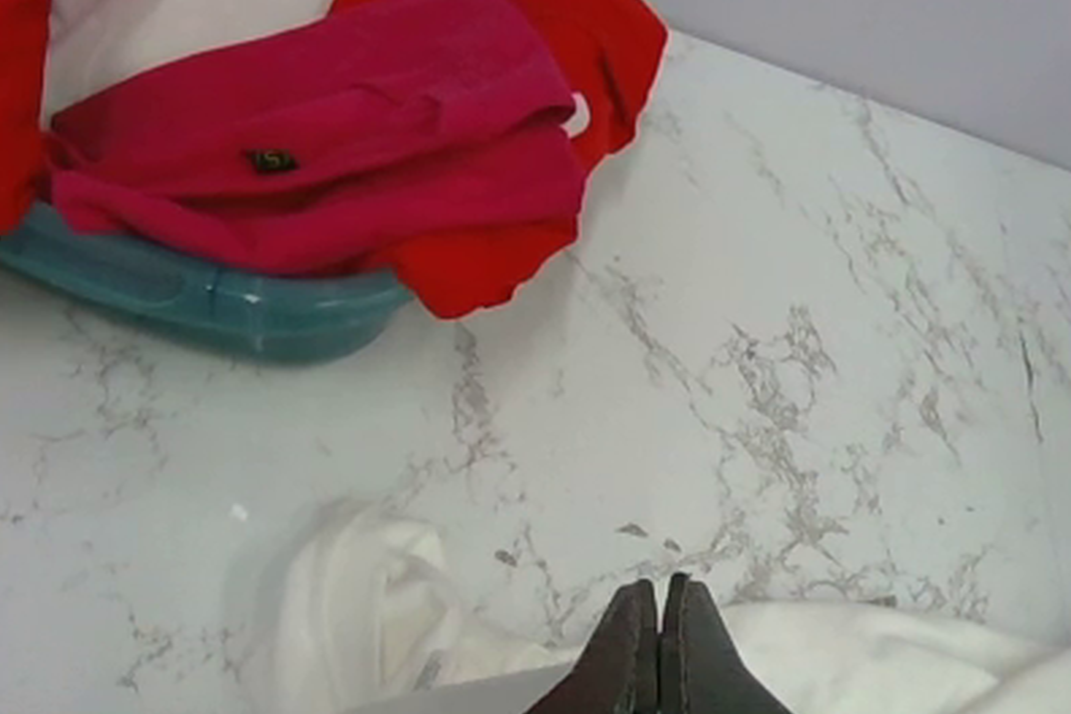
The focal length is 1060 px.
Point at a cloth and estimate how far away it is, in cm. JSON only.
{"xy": [396, 120], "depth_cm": 44.0}
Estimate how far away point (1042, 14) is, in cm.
68.6
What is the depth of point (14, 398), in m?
0.428
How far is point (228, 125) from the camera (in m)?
0.430
